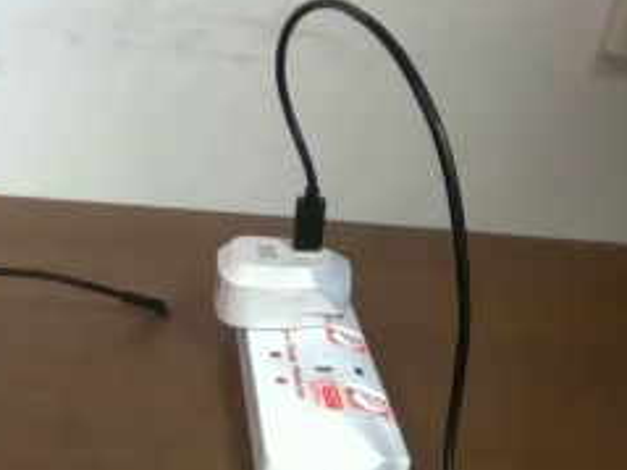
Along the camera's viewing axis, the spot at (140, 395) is 0.41m out.
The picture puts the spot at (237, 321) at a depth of 0.43m.
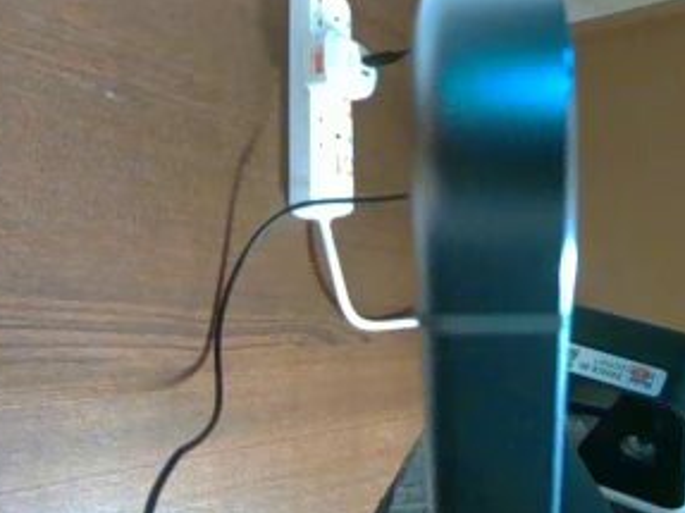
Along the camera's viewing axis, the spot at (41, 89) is 0.50m out.
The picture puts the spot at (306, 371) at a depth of 0.67m.
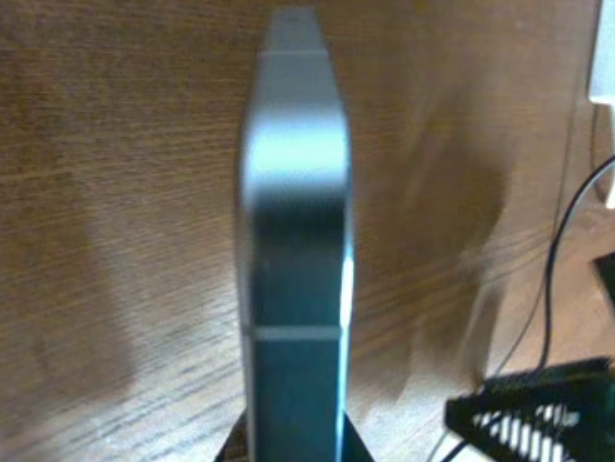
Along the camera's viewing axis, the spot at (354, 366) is 0.25m out.
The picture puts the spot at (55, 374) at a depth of 0.14m.
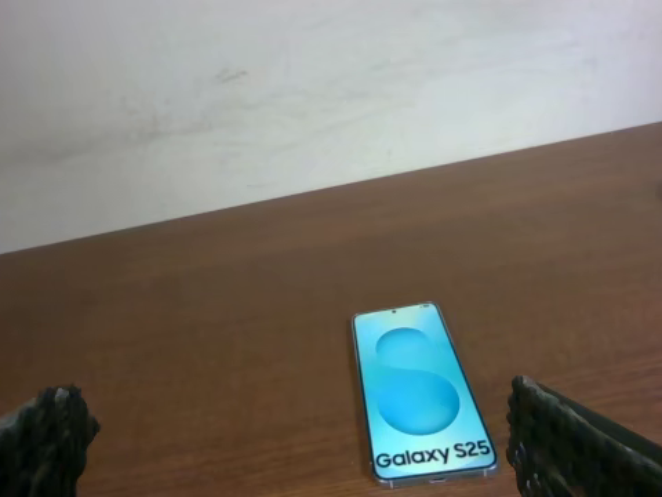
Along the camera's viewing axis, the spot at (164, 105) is 0.55m out.
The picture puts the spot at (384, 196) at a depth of 0.57m.
